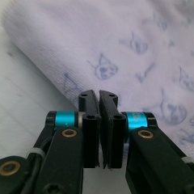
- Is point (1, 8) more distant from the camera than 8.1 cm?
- Yes
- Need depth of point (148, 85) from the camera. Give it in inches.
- Point (148, 85) lies at roughly 6.5 in from the camera.
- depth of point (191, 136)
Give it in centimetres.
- From where the picture was taken, point (191, 136) is about 13.5 cm away.
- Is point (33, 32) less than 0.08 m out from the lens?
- No
